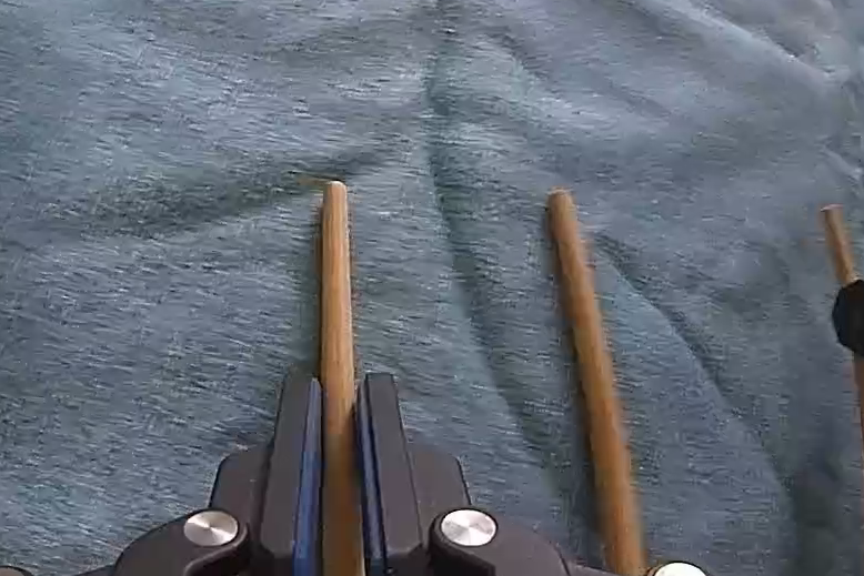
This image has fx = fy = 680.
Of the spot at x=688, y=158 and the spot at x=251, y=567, the spot at x=251, y=567 is higher.
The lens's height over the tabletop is 131 millimeters.
